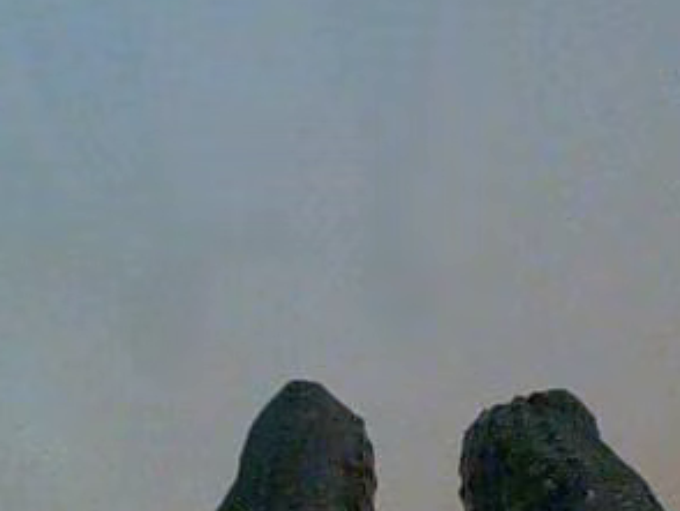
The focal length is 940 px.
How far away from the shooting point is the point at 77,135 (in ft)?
1.06

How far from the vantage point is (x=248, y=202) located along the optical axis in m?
0.34

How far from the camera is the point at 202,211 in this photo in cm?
34.6

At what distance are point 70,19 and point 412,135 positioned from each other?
4.39 inches

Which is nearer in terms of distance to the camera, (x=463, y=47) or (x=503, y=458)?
(x=503, y=458)

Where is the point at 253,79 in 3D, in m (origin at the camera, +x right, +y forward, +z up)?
(-0.027, 0.300, 0.054)

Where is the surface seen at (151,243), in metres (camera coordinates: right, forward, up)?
(-0.072, 0.360, 0.004)

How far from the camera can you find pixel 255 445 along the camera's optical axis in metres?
0.09

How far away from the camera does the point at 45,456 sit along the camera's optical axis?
49.5 cm

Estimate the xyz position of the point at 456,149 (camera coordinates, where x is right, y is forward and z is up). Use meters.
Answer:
(0.039, 0.315, 0.035)

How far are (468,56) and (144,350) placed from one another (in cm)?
20.2

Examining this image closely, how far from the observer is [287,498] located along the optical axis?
74 mm

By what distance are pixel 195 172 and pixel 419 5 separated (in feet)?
0.33

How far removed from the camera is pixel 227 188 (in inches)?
13.22

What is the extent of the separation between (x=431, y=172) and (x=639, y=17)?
3.31 inches

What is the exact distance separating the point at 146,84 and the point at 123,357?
153 millimetres

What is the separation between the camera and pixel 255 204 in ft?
1.12

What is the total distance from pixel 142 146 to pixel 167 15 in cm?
5.4

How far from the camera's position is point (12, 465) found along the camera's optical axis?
50.6 centimetres
